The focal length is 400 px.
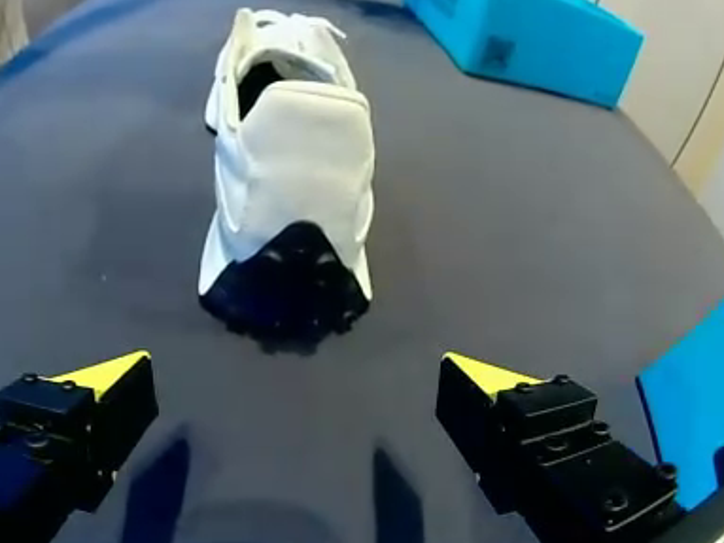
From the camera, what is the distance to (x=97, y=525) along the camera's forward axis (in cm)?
11.9

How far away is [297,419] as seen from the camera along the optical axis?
0.176m

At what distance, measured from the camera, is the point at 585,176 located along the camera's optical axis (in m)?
0.363

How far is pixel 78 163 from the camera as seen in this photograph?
0.241m

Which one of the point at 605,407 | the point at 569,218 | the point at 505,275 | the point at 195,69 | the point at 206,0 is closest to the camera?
the point at 605,407

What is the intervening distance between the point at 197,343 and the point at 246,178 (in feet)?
0.313

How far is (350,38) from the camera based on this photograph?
1.548 feet

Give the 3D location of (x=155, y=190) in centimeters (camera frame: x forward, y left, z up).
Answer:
(24.1, 14.0, 5.3)

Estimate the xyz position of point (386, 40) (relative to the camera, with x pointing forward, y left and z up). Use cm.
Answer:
(49.0, -4.4, 31.7)

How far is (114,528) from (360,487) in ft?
0.363

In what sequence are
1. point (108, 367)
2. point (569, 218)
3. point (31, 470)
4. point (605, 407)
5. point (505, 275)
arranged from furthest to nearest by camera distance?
point (569, 218) → point (505, 275) → point (605, 407) → point (108, 367) → point (31, 470)

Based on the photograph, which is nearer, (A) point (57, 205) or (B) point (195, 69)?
(A) point (57, 205)

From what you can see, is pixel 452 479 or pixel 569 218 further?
pixel 569 218

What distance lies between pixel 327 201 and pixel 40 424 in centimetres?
11.7

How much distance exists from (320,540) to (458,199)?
24.4cm

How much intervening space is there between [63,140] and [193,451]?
10.93 inches

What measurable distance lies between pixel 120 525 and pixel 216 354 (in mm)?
99

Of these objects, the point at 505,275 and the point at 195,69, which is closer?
the point at 505,275

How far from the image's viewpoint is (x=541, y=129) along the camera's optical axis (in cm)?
40.6

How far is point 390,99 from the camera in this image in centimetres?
37.7

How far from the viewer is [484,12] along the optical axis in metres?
0.396

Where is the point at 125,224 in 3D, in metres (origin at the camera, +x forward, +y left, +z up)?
(0.219, 0.148, 0.027)

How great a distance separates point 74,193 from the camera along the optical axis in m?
0.223
